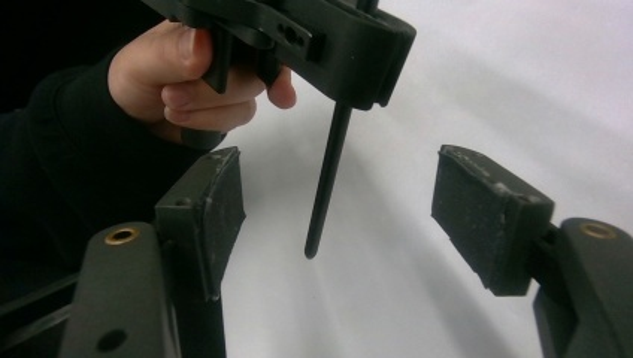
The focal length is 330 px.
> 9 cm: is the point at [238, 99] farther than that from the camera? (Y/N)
Y
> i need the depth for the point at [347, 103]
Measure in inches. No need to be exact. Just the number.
4
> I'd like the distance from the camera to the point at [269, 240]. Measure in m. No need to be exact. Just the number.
0.24
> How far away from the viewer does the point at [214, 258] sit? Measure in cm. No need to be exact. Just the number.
8
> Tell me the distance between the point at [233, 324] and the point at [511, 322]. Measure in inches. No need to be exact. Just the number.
6
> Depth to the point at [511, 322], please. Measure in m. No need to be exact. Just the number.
0.13
